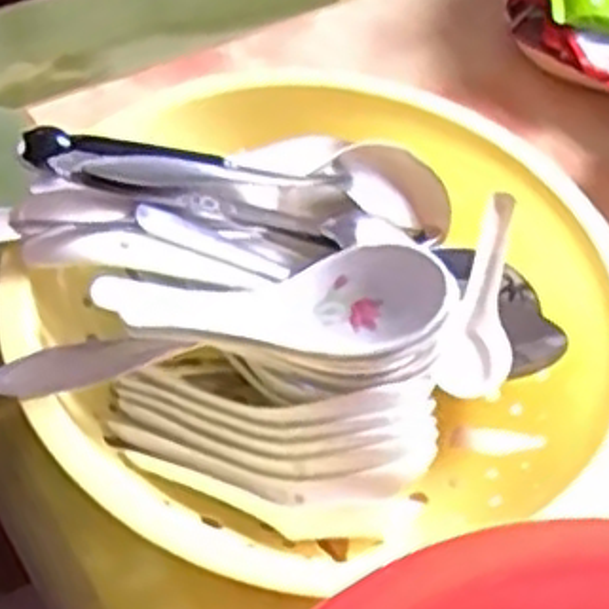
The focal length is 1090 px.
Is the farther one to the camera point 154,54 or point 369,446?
point 154,54

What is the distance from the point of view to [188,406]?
43.7 cm

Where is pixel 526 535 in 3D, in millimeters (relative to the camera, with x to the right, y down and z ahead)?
(69, 71, 352)

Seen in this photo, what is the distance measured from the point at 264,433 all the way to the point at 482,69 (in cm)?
30.8

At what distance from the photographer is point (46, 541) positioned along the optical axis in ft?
1.427

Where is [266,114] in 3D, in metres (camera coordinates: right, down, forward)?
(-0.018, -0.090, 0.508)

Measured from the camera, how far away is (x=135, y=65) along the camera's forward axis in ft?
2.000

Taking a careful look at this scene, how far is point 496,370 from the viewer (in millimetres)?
450

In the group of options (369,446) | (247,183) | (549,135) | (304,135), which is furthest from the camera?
(549,135)

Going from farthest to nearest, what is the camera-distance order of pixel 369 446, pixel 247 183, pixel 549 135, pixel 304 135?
pixel 549 135 → pixel 304 135 → pixel 247 183 → pixel 369 446

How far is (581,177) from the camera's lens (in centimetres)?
60.1

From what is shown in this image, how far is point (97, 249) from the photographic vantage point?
0.426m

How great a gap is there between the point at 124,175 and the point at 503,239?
172 millimetres

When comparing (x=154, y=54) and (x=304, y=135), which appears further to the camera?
(x=154, y=54)

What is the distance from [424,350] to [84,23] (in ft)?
1.038

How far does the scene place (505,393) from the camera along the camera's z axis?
478mm

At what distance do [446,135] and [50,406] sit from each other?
227 mm

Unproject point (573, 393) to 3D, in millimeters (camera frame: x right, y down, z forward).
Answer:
(109, 36, 456)

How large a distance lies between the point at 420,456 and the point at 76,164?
6.96 inches

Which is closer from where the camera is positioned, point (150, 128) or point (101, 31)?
point (150, 128)

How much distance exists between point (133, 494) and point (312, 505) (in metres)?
0.070

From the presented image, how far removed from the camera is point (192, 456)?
42.9cm

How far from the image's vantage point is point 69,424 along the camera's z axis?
15.52 inches
